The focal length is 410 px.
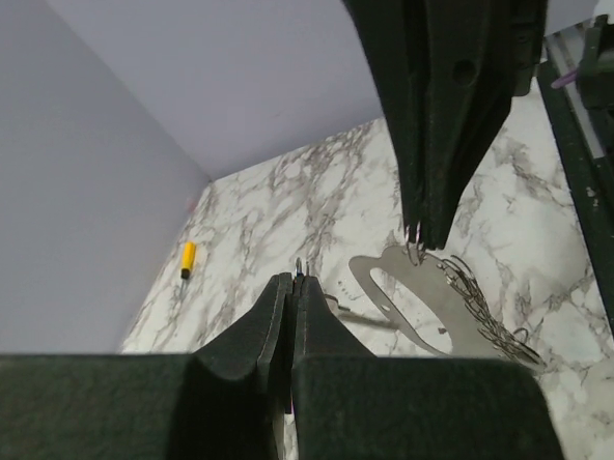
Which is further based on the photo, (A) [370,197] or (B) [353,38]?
(B) [353,38]

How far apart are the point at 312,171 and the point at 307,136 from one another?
5.34 inches

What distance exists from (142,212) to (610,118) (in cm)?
77.0

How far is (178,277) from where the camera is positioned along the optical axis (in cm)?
76.5

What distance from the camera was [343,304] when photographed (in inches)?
19.70

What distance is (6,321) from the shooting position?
590 millimetres

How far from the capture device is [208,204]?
0.907 metres

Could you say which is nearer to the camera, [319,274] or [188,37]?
[319,274]

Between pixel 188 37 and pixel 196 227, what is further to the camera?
pixel 196 227

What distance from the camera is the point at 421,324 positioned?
42.3 centimetres

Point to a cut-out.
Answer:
(436,313)

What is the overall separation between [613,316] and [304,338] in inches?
14.22

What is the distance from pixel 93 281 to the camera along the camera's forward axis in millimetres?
712

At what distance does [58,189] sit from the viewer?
69.2 cm

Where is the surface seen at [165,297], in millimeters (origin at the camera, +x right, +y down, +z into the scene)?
(-257, 123, 739)

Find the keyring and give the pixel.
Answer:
(298, 266)

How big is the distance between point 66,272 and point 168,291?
16.7cm

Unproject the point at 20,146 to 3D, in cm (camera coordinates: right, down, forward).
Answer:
(-45.9, -13.4, 65.4)

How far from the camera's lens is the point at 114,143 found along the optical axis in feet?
2.634
